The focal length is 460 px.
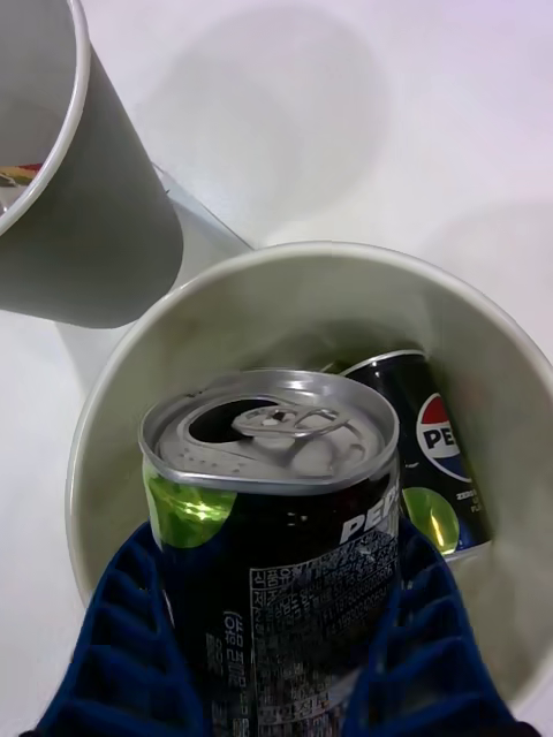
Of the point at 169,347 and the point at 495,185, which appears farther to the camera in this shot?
the point at 495,185

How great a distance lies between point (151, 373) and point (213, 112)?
1.114ft

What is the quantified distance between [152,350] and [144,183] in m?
0.17

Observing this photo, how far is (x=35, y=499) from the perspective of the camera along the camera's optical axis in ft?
1.39

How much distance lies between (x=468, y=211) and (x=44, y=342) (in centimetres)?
41.4

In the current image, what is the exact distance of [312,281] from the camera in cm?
21.6

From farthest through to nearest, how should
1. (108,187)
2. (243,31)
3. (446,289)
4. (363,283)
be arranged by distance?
1. (243,31)
2. (108,187)
3. (363,283)
4. (446,289)

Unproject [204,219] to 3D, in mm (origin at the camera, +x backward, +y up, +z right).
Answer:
(-433, 146, -64)

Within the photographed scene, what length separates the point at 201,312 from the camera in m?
0.22

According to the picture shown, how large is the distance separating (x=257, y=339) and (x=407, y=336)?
8.6 cm

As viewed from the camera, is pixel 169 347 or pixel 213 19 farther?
pixel 213 19

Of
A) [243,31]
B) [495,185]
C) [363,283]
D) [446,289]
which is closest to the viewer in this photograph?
[446,289]

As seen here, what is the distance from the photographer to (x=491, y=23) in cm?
42.2

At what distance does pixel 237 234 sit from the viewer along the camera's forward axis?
429 millimetres

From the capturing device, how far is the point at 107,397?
20.5 cm

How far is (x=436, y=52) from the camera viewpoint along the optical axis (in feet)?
1.39

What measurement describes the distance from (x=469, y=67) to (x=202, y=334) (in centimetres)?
39.1

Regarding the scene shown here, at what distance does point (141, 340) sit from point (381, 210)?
29.5 centimetres

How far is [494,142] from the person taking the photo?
1.338ft

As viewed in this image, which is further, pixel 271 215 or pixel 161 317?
pixel 271 215

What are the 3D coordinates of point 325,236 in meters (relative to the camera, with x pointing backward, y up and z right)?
(-0.418, 0.125, 0.050)

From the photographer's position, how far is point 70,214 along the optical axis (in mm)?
249

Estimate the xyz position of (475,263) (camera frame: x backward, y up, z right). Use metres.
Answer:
(-0.398, 0.096, 0.180)
